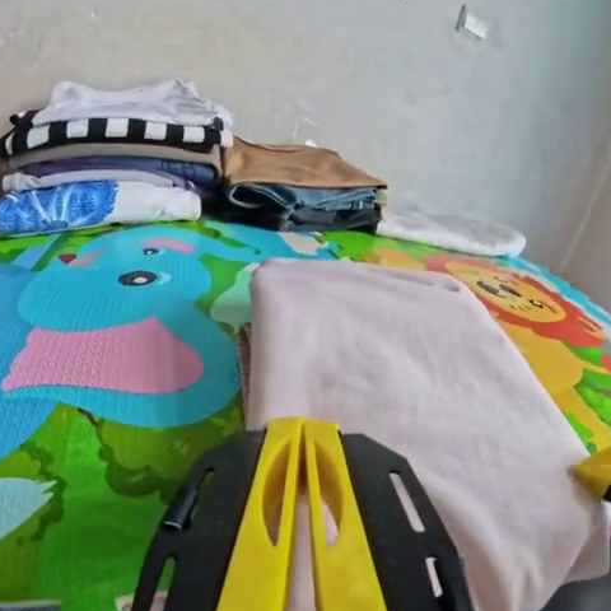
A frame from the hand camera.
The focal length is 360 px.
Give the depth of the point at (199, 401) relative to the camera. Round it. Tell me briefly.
The distance from the camera to the point at (199, 401) is 26 centimetres.
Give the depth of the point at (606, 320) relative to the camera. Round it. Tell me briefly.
The distance from the camera to the point at (606, 320) is 71 centimetres.
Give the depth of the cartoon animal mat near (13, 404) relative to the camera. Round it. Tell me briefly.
The distance from the camera to the cartoon animal mat near (13, 404) is 21 centimetres.
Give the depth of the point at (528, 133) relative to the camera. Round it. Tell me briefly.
The distance from the camera to the point at (528, 133) is 123 centimetres.
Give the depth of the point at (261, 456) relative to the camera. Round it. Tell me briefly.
The distance from the camera to the point at (261, 456) is 9 centimetres.
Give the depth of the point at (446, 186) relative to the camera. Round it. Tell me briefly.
The distance from the camera to the point at (446, 186) is 125 centimetres.
